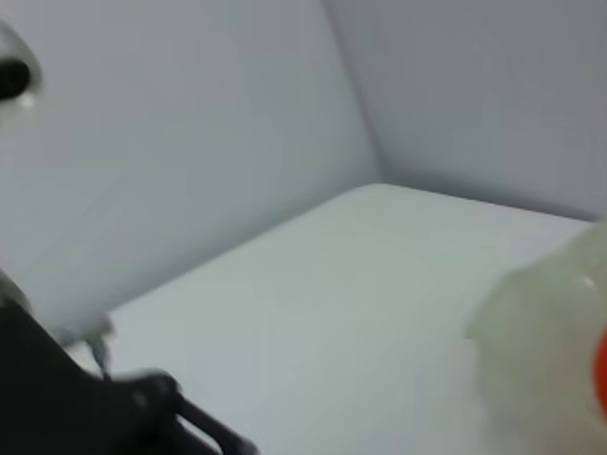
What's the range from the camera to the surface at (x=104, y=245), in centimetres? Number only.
91.5
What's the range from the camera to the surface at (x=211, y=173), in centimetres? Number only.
94.5
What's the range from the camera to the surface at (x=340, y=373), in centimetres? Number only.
65.7
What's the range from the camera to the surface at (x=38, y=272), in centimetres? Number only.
89.3
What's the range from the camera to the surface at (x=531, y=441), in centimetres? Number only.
52.2
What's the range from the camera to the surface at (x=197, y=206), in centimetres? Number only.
94.5
